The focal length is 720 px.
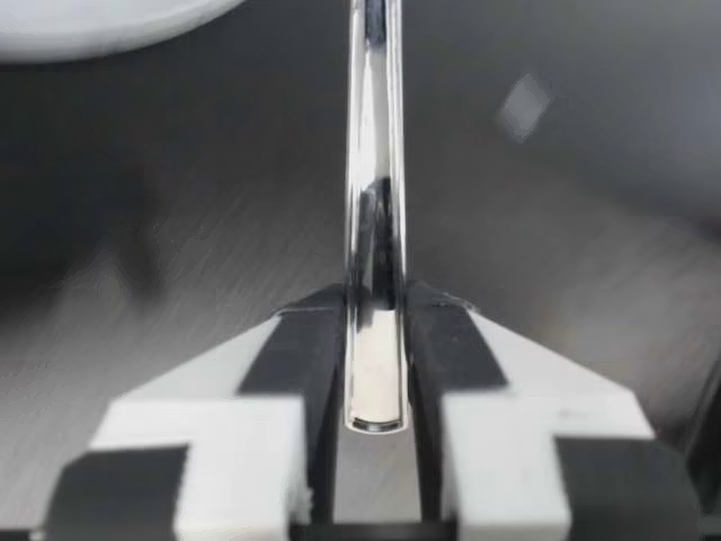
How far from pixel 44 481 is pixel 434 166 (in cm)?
16.2

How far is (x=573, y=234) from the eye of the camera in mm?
306

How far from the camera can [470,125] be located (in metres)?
0.274

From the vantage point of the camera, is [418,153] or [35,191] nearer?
[35,191]

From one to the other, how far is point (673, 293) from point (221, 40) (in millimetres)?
238

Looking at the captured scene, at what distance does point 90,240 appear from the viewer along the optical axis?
0.198 meters

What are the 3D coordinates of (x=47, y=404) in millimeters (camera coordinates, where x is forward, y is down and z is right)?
(194, 37, -90)

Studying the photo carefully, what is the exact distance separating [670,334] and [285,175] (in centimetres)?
20.9

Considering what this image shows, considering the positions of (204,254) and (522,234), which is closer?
(204,254)

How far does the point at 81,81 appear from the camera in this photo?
0.196 m

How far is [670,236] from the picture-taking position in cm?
34.0

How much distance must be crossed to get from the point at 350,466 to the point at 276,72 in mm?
134

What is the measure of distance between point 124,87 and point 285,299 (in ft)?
0.262

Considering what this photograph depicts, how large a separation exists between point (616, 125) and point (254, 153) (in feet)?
0.574

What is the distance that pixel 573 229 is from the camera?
30.6cm

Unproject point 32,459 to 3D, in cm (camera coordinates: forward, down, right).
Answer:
(19.1, 5.1, -9.3)

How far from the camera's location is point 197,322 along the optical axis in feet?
0.710

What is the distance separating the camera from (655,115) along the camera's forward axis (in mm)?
334

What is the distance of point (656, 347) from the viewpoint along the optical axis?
335 mm

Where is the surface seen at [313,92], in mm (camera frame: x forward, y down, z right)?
(236, -57, -23)

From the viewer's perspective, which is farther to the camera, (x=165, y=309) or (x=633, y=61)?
(x=633, y=61)
